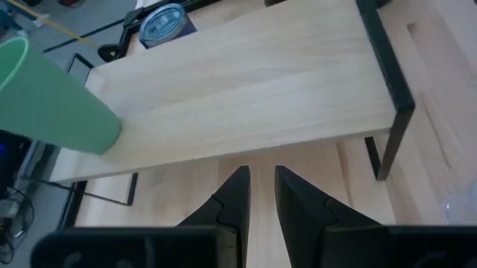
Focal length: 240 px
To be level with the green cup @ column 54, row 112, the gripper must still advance 12.4 cm.
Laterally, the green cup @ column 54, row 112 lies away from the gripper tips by 18.8 cm to the left.
